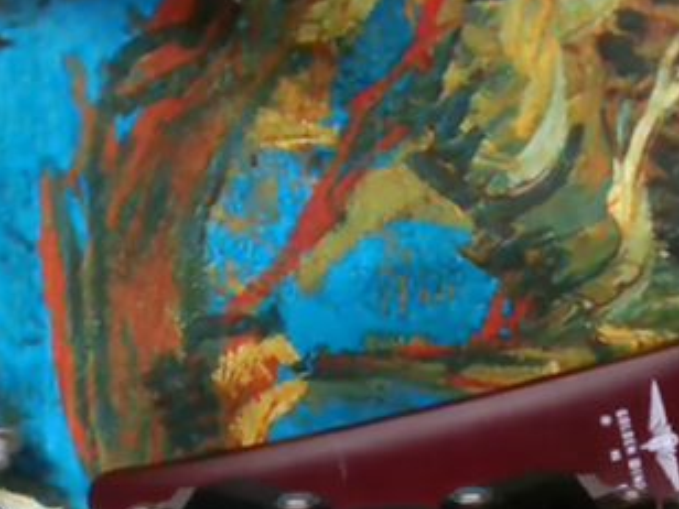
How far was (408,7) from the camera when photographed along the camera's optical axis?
291 millimetres

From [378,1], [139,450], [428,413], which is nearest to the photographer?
[428,413]

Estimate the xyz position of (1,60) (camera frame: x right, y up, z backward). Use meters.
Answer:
(-0.101, 0.058, -0.304)

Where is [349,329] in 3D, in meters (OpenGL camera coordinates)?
(0.003, -0.023, -0.302)

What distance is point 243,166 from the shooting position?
0.986 feet

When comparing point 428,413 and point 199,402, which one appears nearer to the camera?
point 428,413

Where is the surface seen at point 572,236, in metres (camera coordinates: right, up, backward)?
(0.069, 0.005, -0.294)

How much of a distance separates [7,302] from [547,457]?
0.168 metres

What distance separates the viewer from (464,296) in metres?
0.298

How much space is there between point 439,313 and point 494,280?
1.9 centimetres

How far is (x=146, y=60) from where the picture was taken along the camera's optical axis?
0.300 meters

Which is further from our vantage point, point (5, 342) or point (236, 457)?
point (5, 342)

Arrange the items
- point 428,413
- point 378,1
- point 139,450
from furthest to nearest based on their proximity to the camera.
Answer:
point 139,450
point 378,1
point 428,413

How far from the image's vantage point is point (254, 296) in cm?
30.3

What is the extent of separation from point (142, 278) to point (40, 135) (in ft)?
0.173

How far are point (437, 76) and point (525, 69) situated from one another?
1.03 inches

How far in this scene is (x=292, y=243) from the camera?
0.302m

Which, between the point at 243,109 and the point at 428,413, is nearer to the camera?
the point at 428,413

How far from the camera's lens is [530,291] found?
0.296 meters

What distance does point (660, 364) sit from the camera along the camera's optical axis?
0.261 meters

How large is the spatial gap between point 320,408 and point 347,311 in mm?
31

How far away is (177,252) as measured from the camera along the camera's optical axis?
0.997ft

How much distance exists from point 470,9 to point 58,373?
0.546 ft
